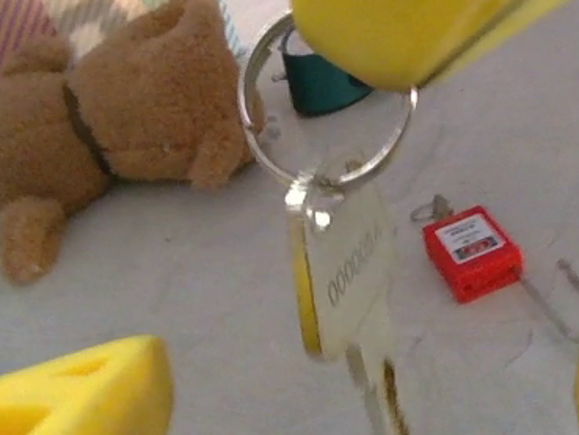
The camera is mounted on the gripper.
Query: To slip past the red square plastic padlock without contact, should the gripper travel along the left or right part of the frame? Return JSON.
Result: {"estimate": "left"}
Query: Held up as a printed transparency and seen from its printed side, which side of the brown teddy bear would the red square plastic padlock be on, left or right? Return JSON.
Result: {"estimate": "right"}
Query: With a gradient filter shading the upper part of the frame, which of the brown teddy bear or the red square plastic padlock receives heavier shading? Return JSON.
Result: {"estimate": "the brown teddy bear"}
